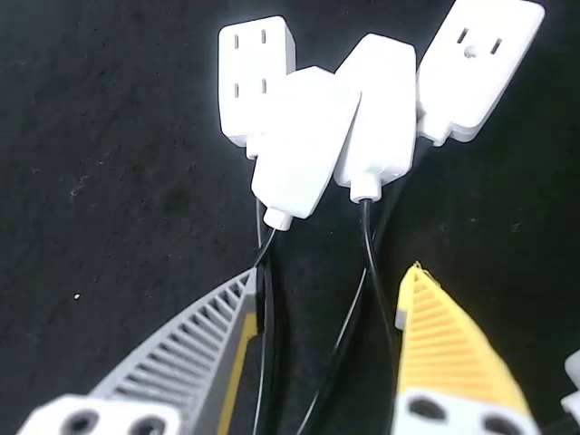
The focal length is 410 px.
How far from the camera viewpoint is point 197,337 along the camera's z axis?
0.096 metres

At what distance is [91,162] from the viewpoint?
20.6 cm

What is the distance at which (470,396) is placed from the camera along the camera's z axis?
77 mm

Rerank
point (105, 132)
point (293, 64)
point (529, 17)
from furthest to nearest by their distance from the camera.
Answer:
1. point (105, 132)
2. point (293, 64)
3. point (529, 17)

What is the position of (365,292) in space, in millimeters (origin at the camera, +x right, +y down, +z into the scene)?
(31, 29, 152)

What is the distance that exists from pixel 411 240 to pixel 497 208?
0.105 feet

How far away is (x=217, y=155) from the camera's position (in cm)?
18.7

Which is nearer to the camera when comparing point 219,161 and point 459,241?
point 459,241

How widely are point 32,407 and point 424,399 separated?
0.567ft

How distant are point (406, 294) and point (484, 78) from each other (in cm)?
8.4

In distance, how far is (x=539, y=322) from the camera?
0.444ft

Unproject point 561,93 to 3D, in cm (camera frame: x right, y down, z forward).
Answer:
(10.5, -4.5, 15.5)

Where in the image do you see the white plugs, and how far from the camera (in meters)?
(304, 154), 0.145 meters

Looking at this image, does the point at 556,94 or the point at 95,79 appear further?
the point at 95,79

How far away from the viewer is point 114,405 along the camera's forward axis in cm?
7.4

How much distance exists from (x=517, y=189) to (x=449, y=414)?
10.6 centimetres

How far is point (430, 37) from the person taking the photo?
176 millimetres

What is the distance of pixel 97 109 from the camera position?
215 millimetres
